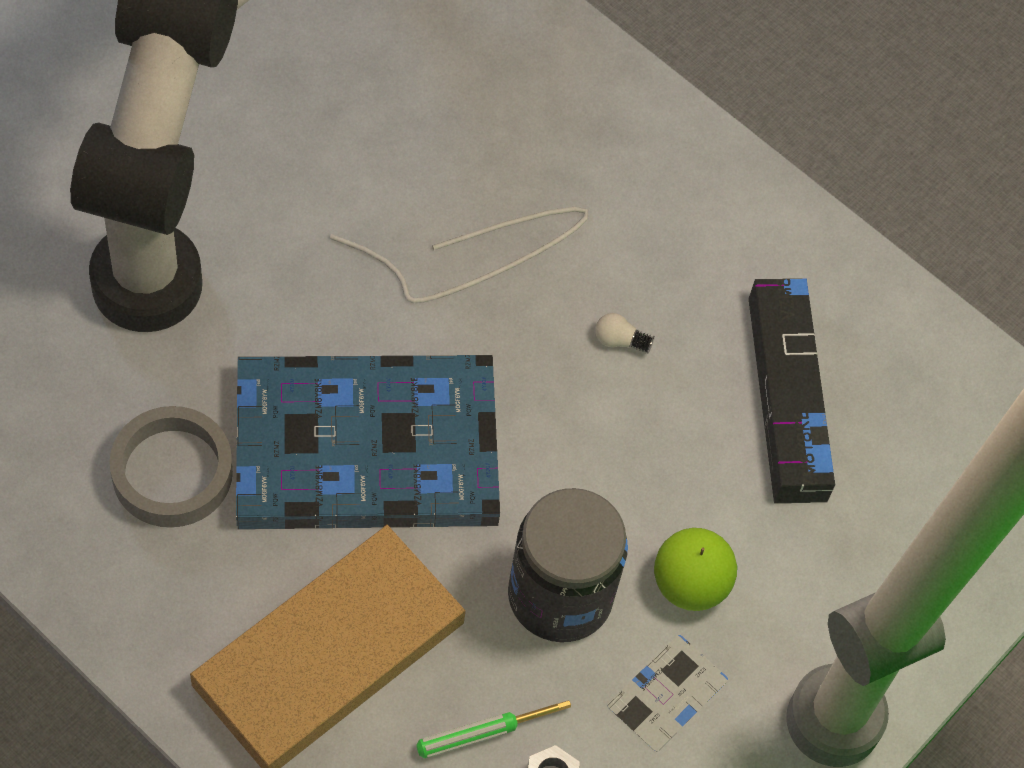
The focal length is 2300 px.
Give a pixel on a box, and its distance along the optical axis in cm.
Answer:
[791, 391], 189.9 cm

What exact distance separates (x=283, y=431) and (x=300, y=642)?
0.605ft

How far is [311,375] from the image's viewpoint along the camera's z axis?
188.5cm

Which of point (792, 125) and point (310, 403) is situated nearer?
point (310, 403)

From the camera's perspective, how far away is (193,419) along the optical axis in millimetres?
1860

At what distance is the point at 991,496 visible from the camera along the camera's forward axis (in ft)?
4.438

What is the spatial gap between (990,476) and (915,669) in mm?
523

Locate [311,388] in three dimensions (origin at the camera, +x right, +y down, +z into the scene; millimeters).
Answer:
(-164, 4, 1880)

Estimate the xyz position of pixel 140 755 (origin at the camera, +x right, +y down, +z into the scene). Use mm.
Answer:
(-427, 427, 2641)

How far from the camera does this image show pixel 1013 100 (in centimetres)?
316.0

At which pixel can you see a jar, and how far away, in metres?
(567, 565), 1.719 metres

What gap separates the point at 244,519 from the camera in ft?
5.996

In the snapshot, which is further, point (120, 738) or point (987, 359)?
point (120, 738)

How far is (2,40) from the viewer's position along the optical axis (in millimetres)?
2047

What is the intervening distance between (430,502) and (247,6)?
0.530 metres

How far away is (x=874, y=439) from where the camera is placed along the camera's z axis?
192.4 cm

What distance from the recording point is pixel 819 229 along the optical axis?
2.016 m

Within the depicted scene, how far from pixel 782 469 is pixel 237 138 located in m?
0.562

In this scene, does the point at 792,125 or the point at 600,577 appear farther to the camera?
the point at 792,125
